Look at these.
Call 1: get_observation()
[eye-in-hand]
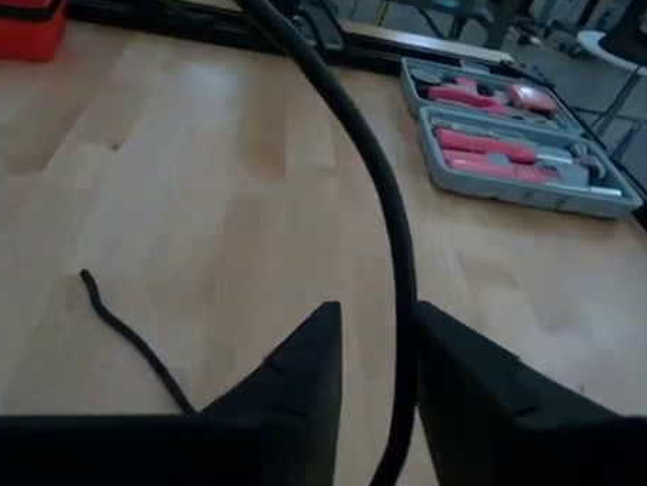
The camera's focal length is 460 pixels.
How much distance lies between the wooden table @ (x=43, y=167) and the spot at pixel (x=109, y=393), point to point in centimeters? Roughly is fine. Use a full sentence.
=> The spot at pixel (x=109, y=393) lies at a distance from the wooden table @ (x=43, y=167) of about 19 cm.
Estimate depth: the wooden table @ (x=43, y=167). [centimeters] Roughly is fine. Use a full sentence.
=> The wooden table @ (x=43, y=167) appears at a camera distance of 32 cm.
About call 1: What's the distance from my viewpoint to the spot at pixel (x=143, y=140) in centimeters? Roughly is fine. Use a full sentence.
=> Measured from the camera, the spot at pixel (x=143, y=140) is 37 cm away.
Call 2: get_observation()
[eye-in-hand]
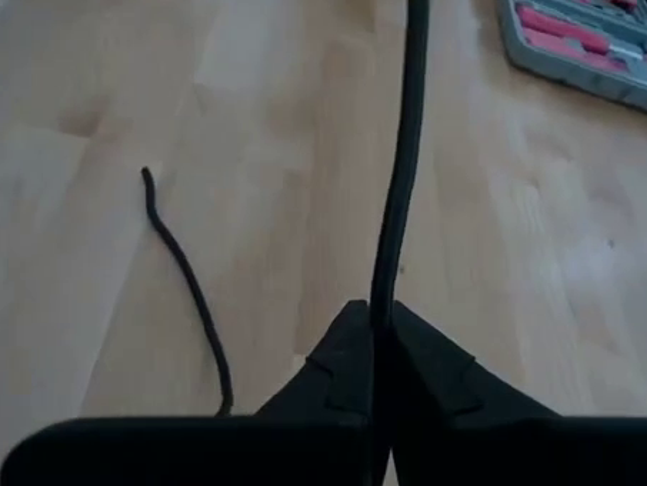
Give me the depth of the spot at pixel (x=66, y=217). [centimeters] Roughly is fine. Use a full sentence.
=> The spot at pixel (x=66, y=217) lies at roughly 23 cm from the camera.
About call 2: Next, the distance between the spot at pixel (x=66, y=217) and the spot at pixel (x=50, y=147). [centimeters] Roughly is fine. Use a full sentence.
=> The distance of the spot at pixel (x=66, y=217) from the spot at pixel (x=50, y=147) is about 5 cm.
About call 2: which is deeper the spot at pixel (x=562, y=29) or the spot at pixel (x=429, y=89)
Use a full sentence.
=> Of the spot at pixel (x=562, y=29) and the spot at pixel (x=429, y=89), the camera is farther from the spot at pixel (x=562, y=29).
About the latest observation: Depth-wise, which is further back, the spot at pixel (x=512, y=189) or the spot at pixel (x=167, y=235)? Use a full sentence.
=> Of the spot at pixel (x=512, y=189) and the spot at pixel (x=167, y=235), the one with the larger depth is the spot at pixel (x=512, y=189).
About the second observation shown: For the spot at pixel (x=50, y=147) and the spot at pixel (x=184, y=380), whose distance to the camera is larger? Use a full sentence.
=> Comparing the spot at pixel (x=184, y=380) and the spot at pixel (x=50, y=147), the more distant object is the spot at pixel (x=50, y=147).
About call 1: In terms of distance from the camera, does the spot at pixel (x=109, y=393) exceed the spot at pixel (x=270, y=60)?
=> nope
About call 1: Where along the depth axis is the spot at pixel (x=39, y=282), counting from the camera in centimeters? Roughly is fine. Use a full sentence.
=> The photo places the spot at pixel (x=39, y=282) at a depth of 26 cm.
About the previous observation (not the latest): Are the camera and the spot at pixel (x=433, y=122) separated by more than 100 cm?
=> nope
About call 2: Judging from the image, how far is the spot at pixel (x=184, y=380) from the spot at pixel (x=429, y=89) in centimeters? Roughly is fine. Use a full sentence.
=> The straight-line distance between the spot at pixel (x=184, y=380) and the spot at pixel (x=429, y=89) is 29 cm.
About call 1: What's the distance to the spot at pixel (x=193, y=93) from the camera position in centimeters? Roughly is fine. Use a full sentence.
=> Seen from the camera, the spot at pixel (x=193, y=93) lies at a depth of 44 cm.
